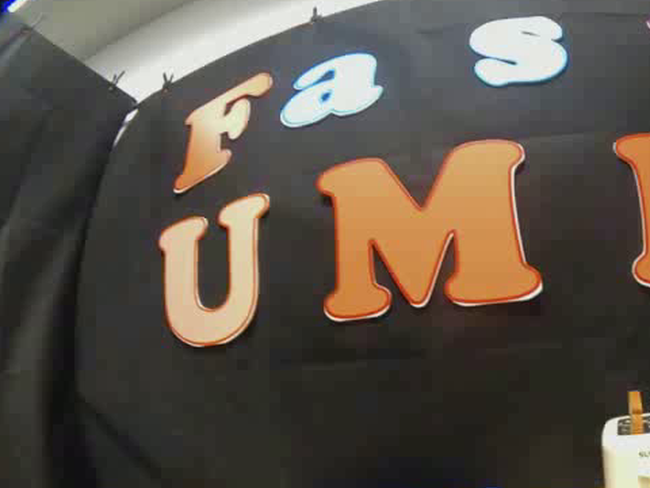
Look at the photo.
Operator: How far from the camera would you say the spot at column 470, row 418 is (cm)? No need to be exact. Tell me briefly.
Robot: The spot at column 470, row 418 sits about 68 cm away.
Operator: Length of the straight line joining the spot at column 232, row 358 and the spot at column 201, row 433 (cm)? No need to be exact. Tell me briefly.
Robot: Best guess: 21 cm.
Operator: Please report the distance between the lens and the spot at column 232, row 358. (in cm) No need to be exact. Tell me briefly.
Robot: 88 cm.
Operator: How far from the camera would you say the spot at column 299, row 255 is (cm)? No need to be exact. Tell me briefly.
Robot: 88 cm.
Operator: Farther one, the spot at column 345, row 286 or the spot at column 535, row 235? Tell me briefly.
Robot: The spot at column 345, row 286.
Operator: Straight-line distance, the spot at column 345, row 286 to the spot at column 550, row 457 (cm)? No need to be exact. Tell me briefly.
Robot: About 53 cm.
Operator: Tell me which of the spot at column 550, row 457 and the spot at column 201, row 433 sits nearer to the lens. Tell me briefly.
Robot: the spot at column 550, row 457
